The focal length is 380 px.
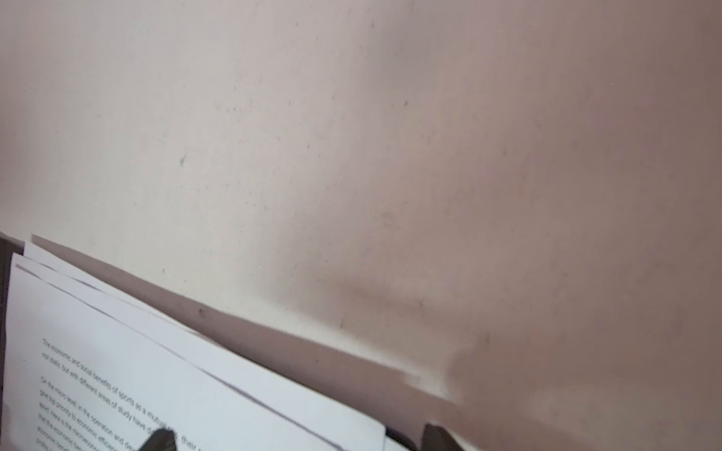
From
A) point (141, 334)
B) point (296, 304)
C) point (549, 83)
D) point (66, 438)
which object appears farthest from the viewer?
point (66, 438)

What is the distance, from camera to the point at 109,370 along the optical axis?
0.154 m

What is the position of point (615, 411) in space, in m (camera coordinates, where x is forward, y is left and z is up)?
(0.095, -0.055, -0.039)

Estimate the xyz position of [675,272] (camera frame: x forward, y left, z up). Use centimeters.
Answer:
(9.2, -6.4, -0.9)

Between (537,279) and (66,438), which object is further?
(66,438)

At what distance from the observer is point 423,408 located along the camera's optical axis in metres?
0.109

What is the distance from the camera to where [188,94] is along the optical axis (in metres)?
0.136

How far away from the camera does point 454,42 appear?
0.345ft

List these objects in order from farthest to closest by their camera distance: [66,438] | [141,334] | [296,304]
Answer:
[66,438]
[141,334]
[296,304]

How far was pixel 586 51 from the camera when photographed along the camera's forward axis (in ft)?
0.316

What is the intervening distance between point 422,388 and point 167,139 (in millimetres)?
123

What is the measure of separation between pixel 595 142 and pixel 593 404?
0.182 ft

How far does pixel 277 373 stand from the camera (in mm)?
125

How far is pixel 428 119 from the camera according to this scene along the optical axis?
0.108 meters

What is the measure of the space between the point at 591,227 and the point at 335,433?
0.087m

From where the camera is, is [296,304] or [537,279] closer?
[537,279]

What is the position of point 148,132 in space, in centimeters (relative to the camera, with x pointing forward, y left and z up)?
(14.3, 8.7, 3.6)

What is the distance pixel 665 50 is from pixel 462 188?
0.046m

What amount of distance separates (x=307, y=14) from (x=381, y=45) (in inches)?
1.08

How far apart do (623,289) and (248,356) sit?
107 mm

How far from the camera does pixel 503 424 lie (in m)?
0.103

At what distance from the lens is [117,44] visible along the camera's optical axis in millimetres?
149

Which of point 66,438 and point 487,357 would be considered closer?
point 487,357
